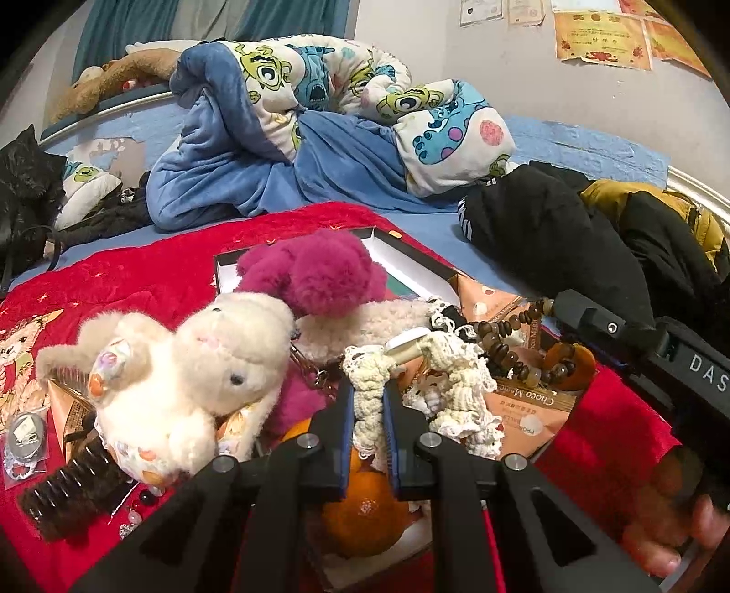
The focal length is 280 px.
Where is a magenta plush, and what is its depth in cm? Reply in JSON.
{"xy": [325, 273], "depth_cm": 12.0}
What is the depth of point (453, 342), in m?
0.114
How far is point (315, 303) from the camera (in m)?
0.127
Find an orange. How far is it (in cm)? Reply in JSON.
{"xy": [368, 522], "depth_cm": 8.2}
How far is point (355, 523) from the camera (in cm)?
8.2
